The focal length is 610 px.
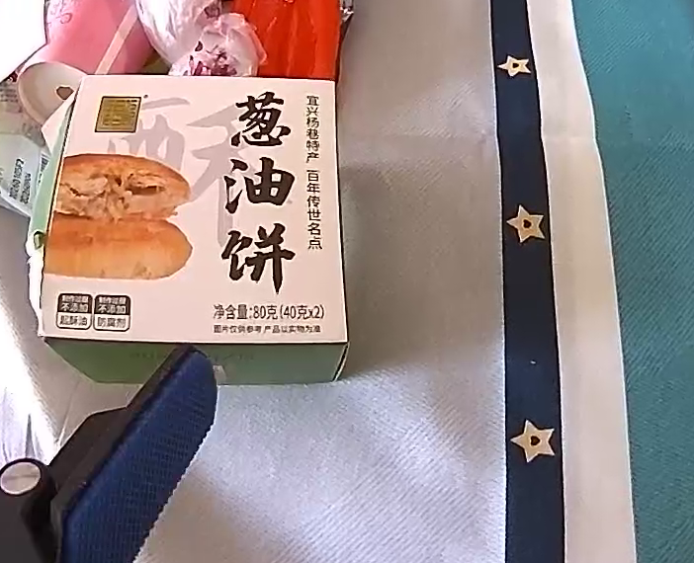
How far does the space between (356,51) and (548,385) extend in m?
0.191

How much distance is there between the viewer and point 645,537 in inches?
7.44

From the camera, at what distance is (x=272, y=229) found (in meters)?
0.187

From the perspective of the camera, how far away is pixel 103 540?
7.9cm

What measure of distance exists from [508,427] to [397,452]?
0.136 feet

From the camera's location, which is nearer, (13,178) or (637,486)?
(637,486)

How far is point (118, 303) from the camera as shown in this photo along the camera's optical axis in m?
0.174

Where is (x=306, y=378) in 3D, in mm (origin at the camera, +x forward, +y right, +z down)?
(217, -15, 35)

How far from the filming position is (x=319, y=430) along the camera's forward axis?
22.5 centimetres

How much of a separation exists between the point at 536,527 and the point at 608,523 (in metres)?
0.026

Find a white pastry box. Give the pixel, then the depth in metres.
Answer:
(198,224), 0.185 metres

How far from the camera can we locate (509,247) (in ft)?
0.797

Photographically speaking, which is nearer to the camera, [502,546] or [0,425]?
[502,546]

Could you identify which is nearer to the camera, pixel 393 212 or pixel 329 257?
pixel 329 257

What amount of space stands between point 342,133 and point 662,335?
0.551 ft

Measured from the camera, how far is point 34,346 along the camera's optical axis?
237mm

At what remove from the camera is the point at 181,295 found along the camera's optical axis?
0.581ft

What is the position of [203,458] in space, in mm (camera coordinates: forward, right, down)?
(227, -57, 70)
